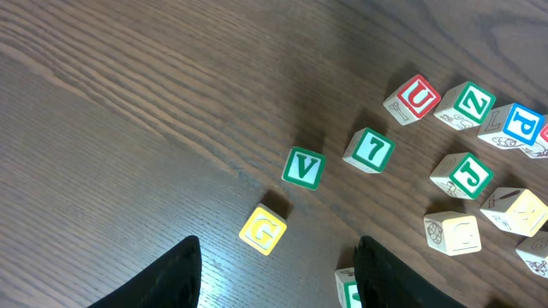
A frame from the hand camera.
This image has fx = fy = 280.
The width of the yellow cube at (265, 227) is 30 mm.
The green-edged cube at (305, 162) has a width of 31 mm.
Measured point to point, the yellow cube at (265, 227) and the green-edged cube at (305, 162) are 62 mm apart.
